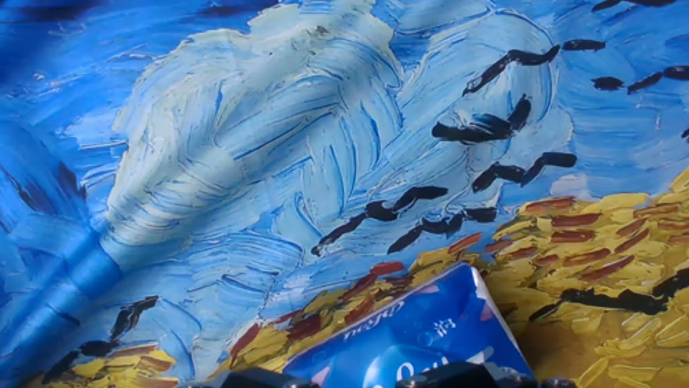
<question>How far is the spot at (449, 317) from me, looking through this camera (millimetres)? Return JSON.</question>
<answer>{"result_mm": 374}</answer>
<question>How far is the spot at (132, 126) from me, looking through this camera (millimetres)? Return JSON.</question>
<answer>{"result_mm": 422}</answer>
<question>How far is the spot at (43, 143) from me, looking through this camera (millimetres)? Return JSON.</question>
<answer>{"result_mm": 423}</answer>
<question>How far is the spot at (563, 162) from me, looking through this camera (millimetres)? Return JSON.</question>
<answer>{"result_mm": 416}</answer>
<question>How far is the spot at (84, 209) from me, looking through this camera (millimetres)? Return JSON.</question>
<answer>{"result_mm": 421}</answer>
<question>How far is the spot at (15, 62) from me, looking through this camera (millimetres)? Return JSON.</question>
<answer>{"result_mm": 419}</answer>
